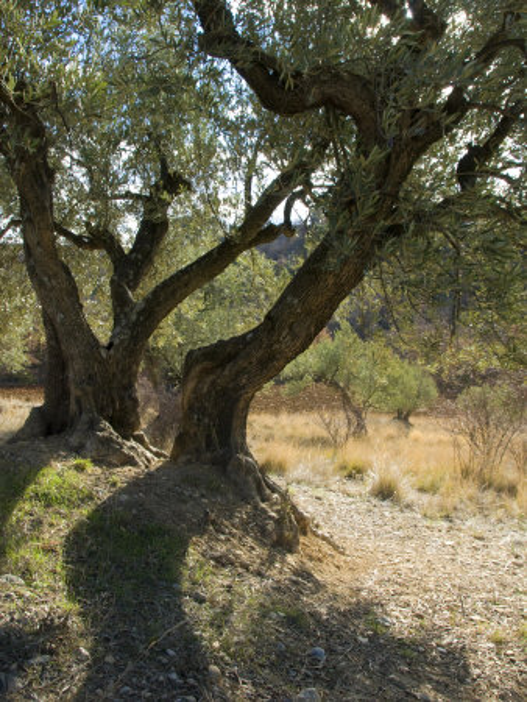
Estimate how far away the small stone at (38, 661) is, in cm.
288.1
